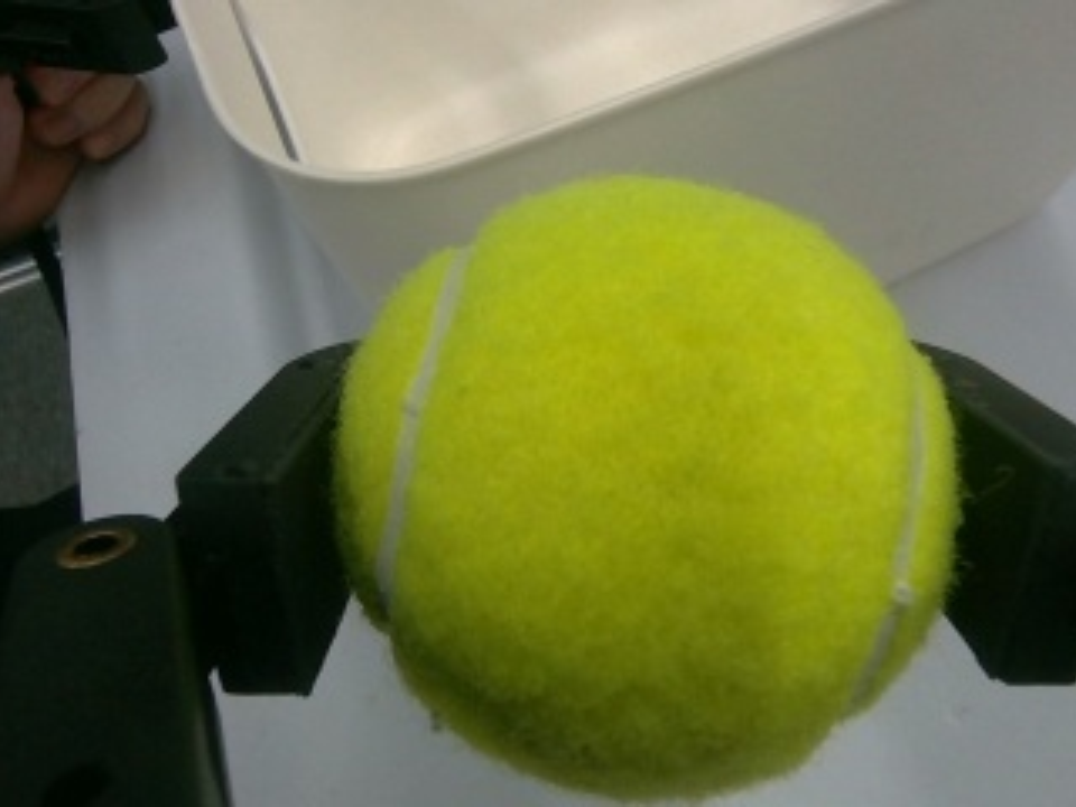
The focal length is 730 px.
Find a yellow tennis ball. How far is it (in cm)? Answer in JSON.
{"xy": [647, 489], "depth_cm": 6.2}
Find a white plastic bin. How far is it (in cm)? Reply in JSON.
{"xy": [697, 102], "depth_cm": 12.6}
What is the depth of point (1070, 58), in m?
0.17
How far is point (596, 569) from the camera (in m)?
0.06
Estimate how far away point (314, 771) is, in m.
0.22
